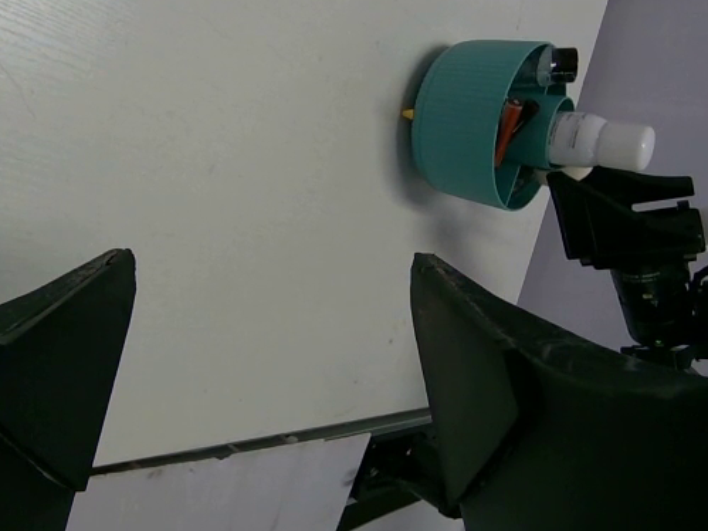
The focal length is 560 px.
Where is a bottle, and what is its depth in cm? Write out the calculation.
Position in the image: (582, 138)
Edges: (599, 164), (603, 120)
Size in the image = √((603 − 599)² + (164 − 120)²) = 44 px
Actual size ≈ 3.5 cm
Distance = focal length × actual size ÷ size in the image = 560 × 3.5 ÷ 44 = 44.5 cm
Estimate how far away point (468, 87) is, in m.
0.454
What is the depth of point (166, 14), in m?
0.315
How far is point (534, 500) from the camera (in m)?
0.074
